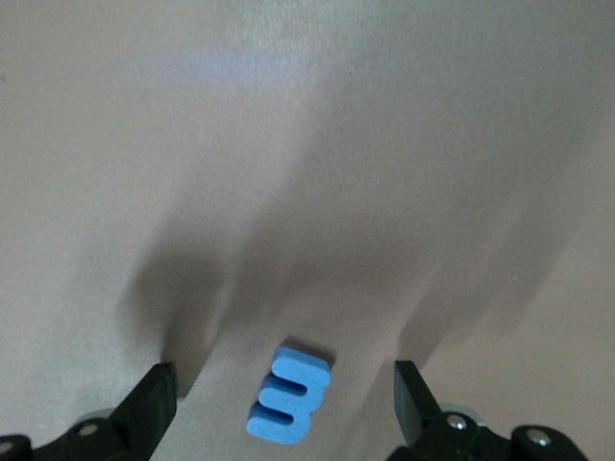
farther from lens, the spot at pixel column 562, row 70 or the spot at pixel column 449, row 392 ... spot at pixel column 449, row 392
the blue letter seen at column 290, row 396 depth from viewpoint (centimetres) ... 14.5
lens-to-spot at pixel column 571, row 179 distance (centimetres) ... 14.6
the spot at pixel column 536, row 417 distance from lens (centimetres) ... 16.6
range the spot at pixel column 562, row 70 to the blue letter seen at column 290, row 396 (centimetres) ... 16.1
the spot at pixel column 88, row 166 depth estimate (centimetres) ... 13.0
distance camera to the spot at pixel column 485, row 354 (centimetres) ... 15.8
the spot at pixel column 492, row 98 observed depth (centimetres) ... 13.7
